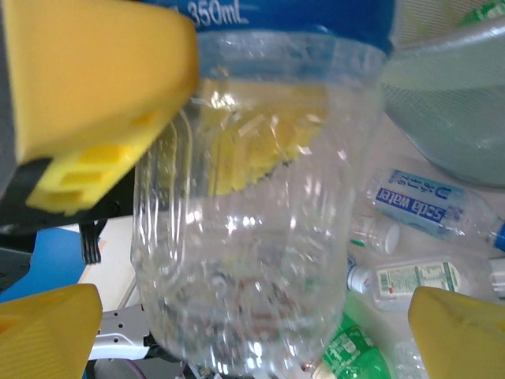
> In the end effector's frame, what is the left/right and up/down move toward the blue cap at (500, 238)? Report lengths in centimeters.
23.8 centimeters to the right, 10.4 centimeters down
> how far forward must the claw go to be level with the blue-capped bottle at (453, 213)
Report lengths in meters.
0.206 meters
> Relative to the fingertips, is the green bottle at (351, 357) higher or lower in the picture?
Lower
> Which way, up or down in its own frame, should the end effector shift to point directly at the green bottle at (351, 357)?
Down
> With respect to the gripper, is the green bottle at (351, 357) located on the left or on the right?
Right
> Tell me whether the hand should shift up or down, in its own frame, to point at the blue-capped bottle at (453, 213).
Down
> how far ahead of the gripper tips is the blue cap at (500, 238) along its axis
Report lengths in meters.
0.177 meters
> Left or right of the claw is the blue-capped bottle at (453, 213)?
Right
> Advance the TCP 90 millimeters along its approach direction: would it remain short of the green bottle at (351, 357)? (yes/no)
Yes
